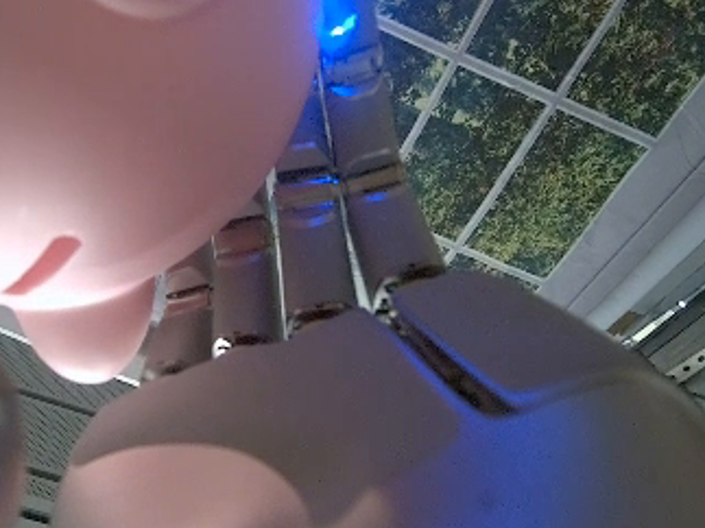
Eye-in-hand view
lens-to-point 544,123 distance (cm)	66.3
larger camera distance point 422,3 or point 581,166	point 581,166
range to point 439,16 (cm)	56.2
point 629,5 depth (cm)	61.2
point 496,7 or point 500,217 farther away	point 500,217
